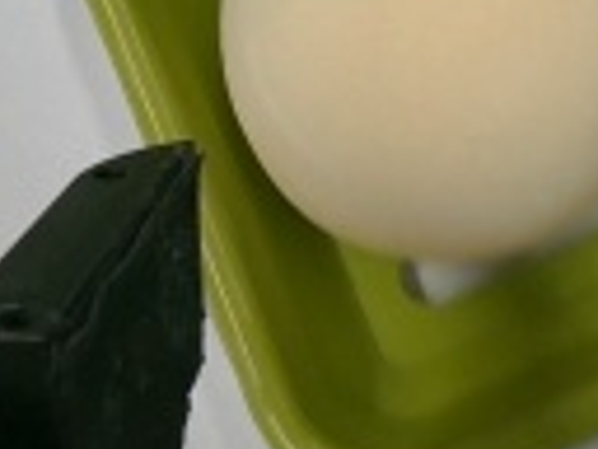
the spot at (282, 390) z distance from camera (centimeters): 14
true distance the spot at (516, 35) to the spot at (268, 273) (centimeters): 5
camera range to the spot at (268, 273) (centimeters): 15
